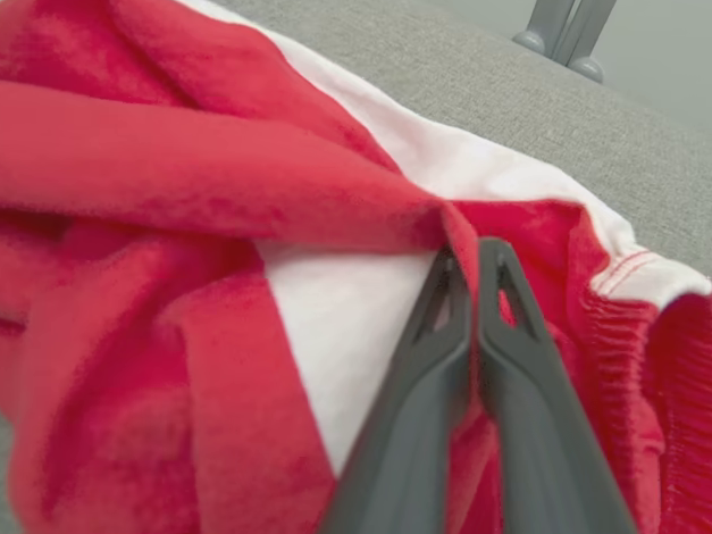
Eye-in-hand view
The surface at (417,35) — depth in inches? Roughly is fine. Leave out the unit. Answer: 11
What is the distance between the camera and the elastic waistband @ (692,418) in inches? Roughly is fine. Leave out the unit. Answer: 5
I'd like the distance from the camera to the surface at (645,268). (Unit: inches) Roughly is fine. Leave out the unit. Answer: 5
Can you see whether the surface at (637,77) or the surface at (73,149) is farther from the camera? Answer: surface at (637,77)
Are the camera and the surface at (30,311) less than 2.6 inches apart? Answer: no
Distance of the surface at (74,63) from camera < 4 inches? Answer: no
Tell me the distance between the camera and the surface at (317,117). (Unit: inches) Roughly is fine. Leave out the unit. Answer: 5
